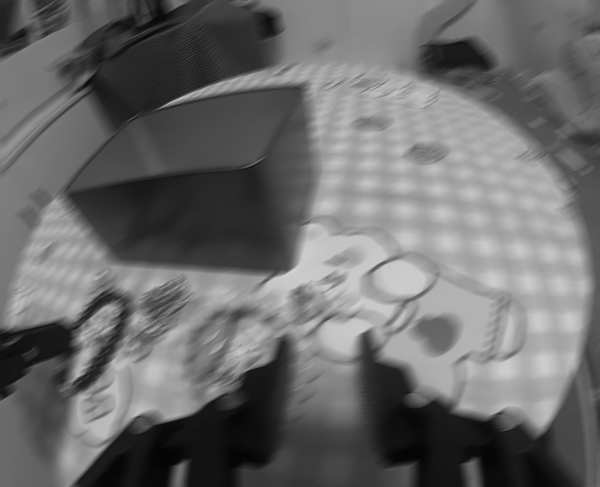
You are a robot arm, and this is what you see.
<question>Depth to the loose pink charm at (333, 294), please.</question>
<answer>Approx. 14.0cm.</answer>
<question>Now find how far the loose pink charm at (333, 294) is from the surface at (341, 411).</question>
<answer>Approx. 5.6cm.</answer>
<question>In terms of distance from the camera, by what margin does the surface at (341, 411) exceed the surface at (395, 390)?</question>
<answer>Approx. 2.8cm.</answer>
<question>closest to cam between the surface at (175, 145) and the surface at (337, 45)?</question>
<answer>The surface at (175, 145).</answer>
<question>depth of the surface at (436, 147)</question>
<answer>Approx. 22.1cm.</answer>
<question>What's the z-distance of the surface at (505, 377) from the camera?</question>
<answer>Approx. 9.9cm.</answer>
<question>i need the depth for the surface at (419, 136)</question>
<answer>Approx. 23.4cm.</answer>
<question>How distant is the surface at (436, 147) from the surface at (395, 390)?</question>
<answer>Approx. 21.0cm.</answer>
